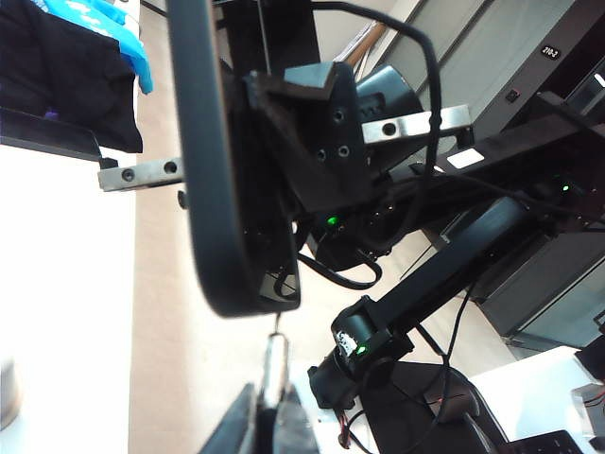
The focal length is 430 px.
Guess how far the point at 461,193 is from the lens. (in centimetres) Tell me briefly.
About 36.9 cm from the camera.
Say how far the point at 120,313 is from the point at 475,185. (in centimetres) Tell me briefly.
It comes to 39.4 cm.
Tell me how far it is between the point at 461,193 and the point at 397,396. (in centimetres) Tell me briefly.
About 37.2 cm, straight-line.
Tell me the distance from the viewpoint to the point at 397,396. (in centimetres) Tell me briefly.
Approximately 62.1 cm.
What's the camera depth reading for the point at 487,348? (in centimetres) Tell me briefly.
Somewhere near 306.4 cm.
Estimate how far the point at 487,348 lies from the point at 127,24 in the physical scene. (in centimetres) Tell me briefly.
Just about 293.7 cm.
